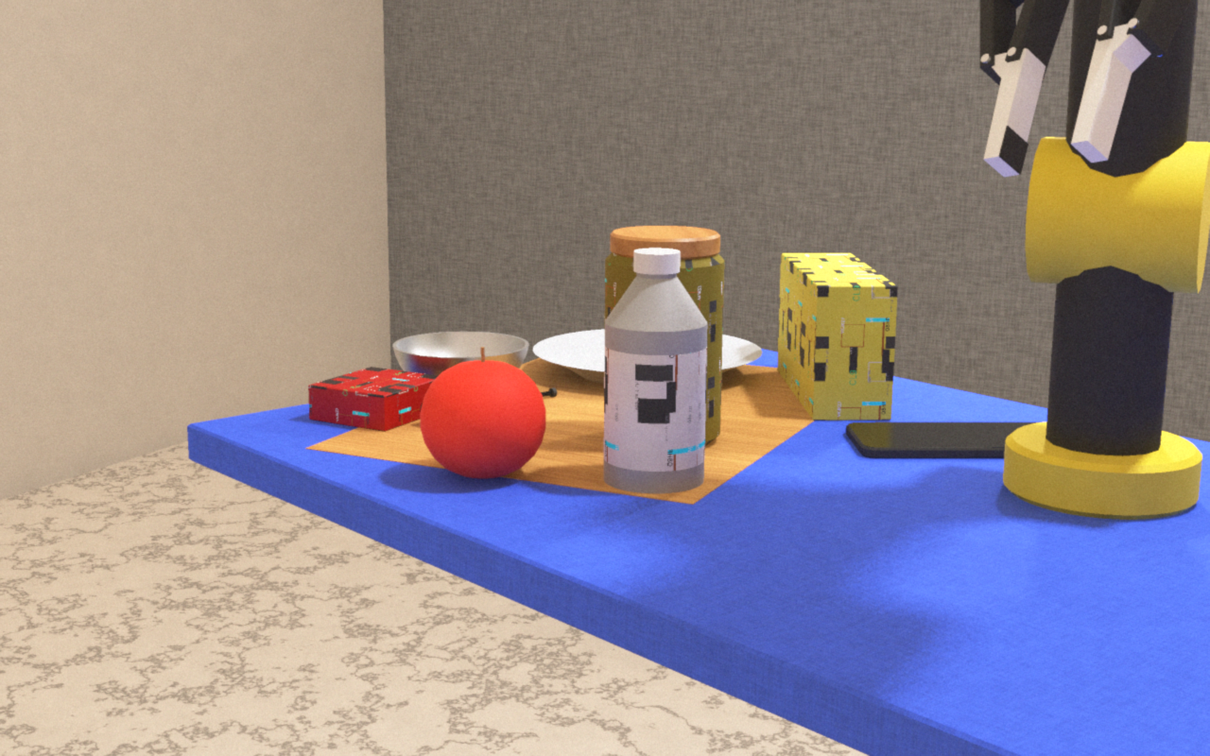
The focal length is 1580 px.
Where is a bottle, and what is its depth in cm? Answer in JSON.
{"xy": [655, 382], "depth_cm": 101.1}
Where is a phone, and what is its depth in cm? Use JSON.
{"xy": [931, 439], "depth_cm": 113.7}
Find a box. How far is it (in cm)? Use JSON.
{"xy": [837, 335], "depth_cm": 120.9}
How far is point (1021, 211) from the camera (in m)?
4.516
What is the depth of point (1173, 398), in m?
4.415
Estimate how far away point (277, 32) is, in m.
4.938
